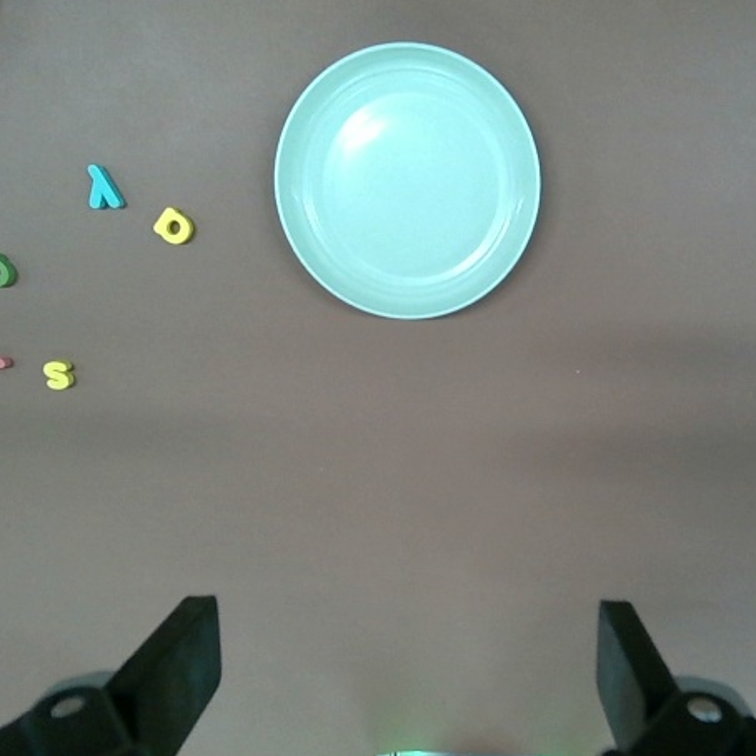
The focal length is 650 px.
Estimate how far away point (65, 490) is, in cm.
58.5
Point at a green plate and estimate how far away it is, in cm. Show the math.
Pixel: (407, 180)
Opposite edges: (407, 42), (407, 318)
Apparent span = 318 - 42 = 276 px
Real span: about 20.2 cm
Depth = focal length * real span / apparent span = 650 * 20.2 / 276 = 47.6 cm
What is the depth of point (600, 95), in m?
0.488
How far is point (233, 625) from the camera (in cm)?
62.7
